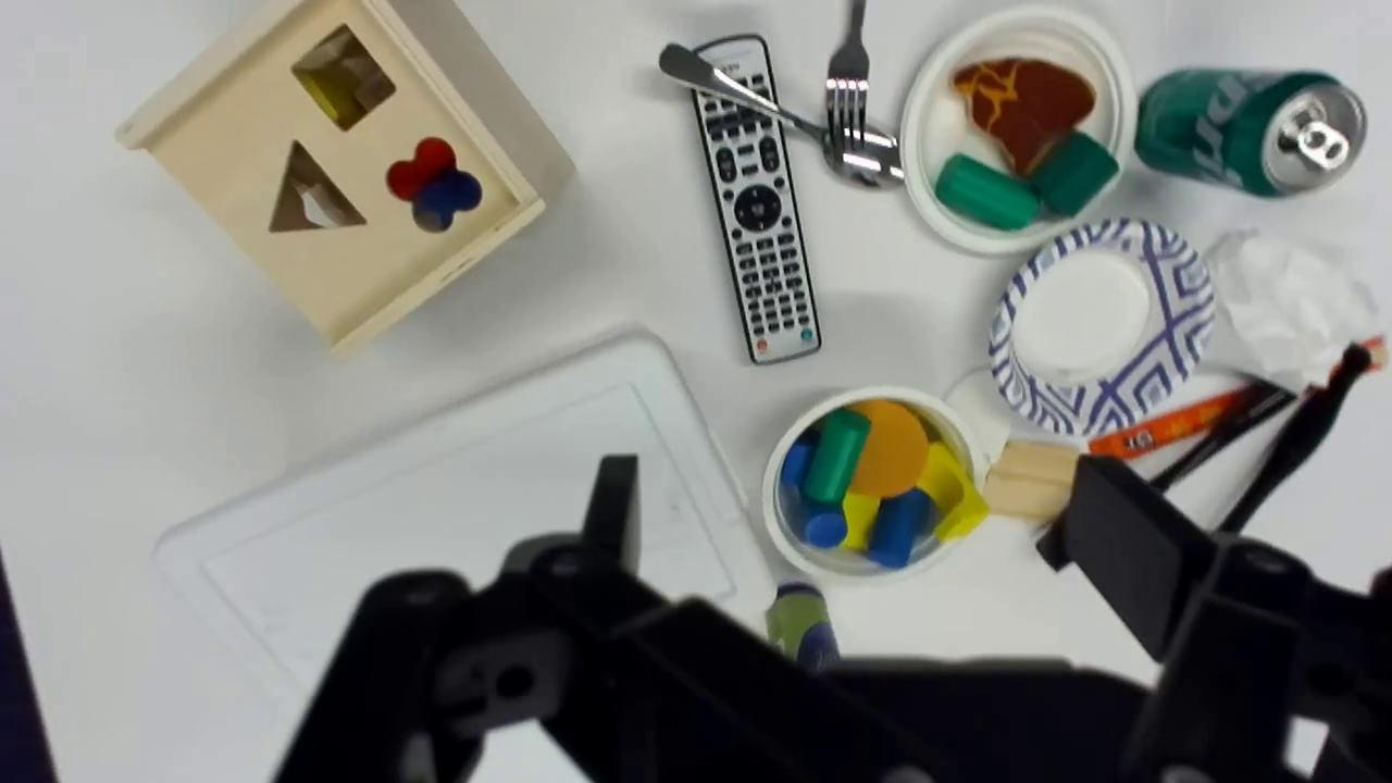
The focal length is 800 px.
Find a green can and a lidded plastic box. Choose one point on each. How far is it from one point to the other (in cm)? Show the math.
Green can: at (1206, 132), depth: about 45.5 cm
Lidded plastic box: at (458, 491), depth: about 46.1 cm
Gap in the image plane: about 47.4 cm
Depth gap = 46.1 - 45.5 = 0.6 cm
Distance = sqrt(gap in the image plane^2 + depth gap^2) = sqrt(47.4^2 + 0.6^2) = 47.4 cm
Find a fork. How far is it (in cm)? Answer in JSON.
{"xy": [848, 83], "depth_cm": 50.1}
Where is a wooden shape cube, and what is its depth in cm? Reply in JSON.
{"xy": [359, 164], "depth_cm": 38.4}
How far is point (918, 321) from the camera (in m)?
0.567
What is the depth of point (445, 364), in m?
0.562
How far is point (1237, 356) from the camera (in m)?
0.533
